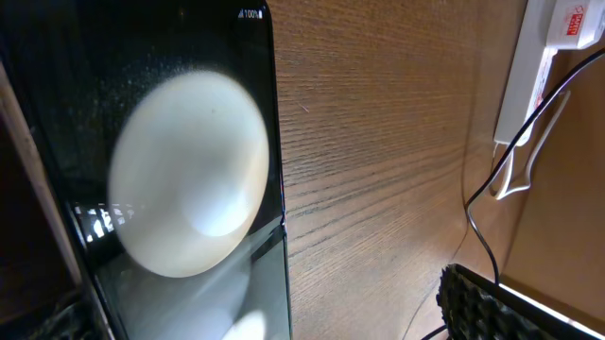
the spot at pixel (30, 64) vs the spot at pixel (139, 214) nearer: spot at pixel (30, 64)
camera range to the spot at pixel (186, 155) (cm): 9.0
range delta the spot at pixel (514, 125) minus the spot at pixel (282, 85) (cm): 21.2
